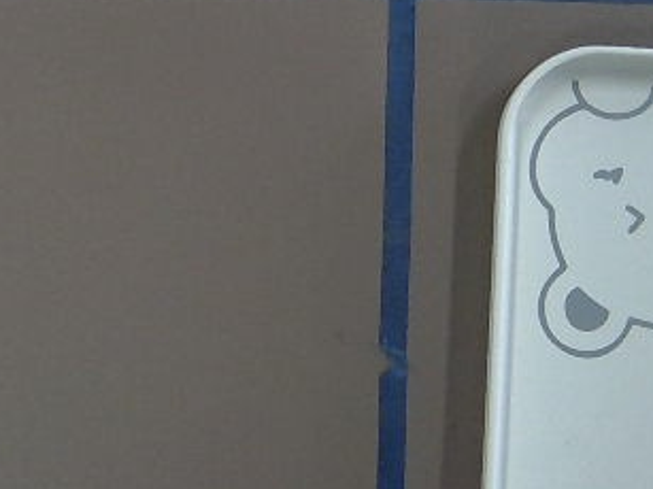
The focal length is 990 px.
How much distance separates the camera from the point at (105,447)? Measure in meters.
0.351 meters

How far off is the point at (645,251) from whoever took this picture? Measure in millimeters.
374 millimeters

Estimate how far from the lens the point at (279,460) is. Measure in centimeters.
36.1 centimeters

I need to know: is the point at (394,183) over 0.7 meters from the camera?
no

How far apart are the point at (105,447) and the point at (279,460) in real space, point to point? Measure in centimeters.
6.2 centimeters

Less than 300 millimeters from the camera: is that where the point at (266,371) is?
no

